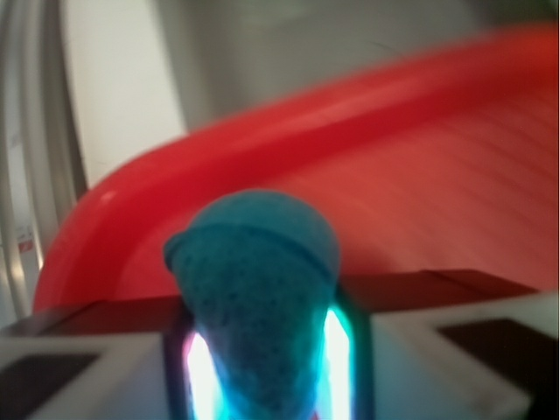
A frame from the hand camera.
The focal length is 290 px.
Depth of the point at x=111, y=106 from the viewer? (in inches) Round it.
4 inches, roughly.
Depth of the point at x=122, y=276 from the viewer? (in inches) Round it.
4 inches, roughly.
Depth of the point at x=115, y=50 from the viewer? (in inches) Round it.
4 inches, roughly.
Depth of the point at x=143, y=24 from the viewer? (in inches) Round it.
4 inches, roughly.
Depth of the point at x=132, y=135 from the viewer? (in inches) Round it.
4 inches, roughly.
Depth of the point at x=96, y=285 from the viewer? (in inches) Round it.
4 inches, roughly.
